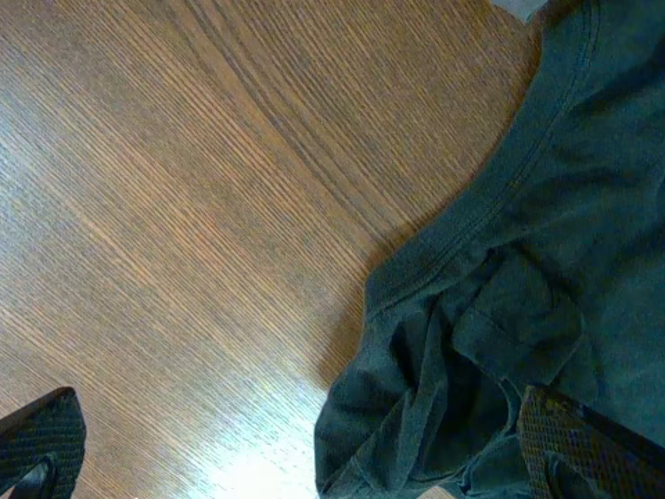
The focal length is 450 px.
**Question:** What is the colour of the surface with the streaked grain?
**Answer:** Brown

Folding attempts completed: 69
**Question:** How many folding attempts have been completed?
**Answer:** 69 attempts

**Question:** How far from the shirt at (484, 333) is the point at (342, 240)?
**Answer:** 9.3 centimeters.

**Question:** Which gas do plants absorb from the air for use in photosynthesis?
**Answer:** Plants absorb carbon dioxide for photosynthesis.

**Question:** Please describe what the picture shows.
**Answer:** A dark, crumpled garment or cloth lies on a brown wood-grain surface, with dark gripper fingers visible at the lower edges.

**Question:** I'd like the distance from the camera to the shirt at (484, 333).
**Answer:** 25.2 centimeters.

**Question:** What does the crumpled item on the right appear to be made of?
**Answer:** Fabric

